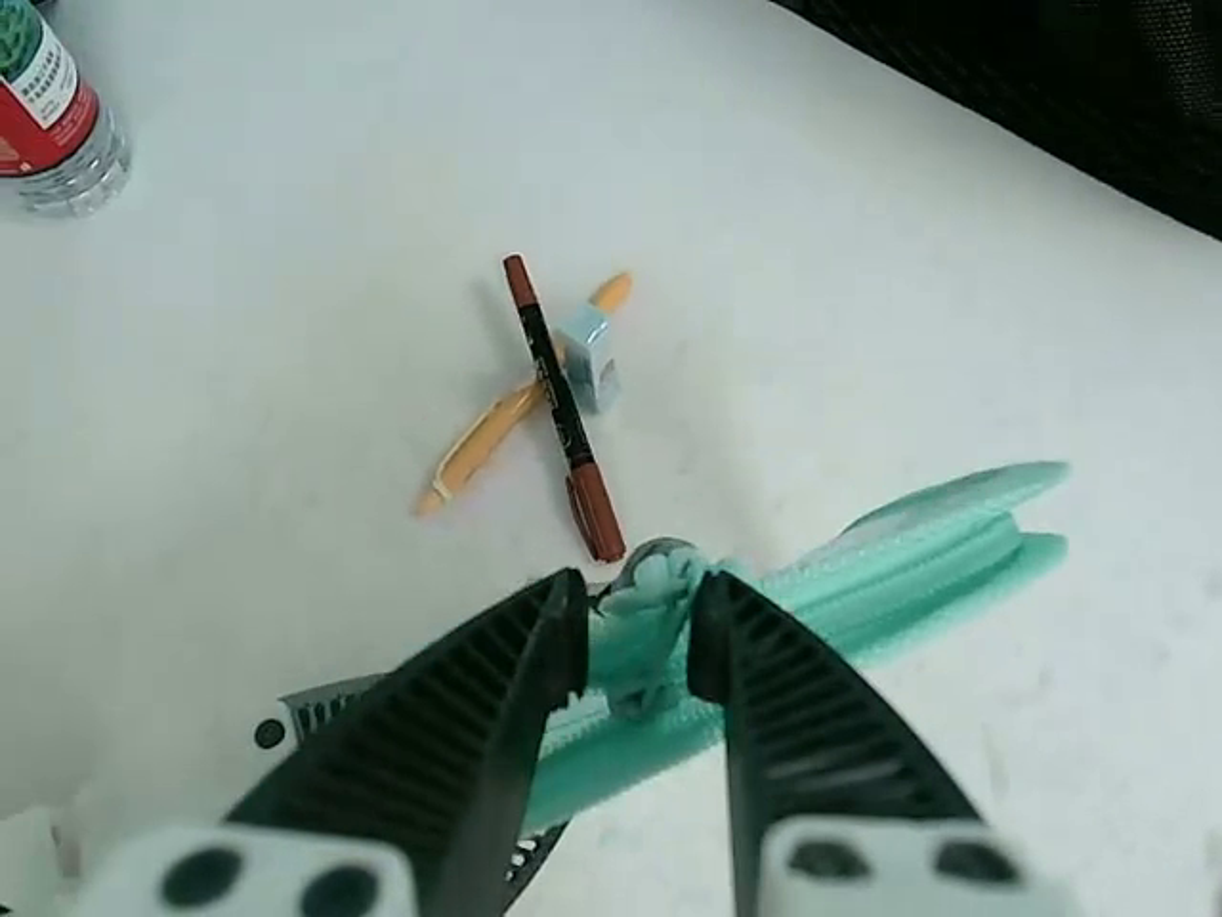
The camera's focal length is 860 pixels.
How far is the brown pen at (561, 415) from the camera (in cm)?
35.9
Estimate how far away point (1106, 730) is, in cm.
32.4
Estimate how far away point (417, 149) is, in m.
0.401
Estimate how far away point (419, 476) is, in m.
0.352
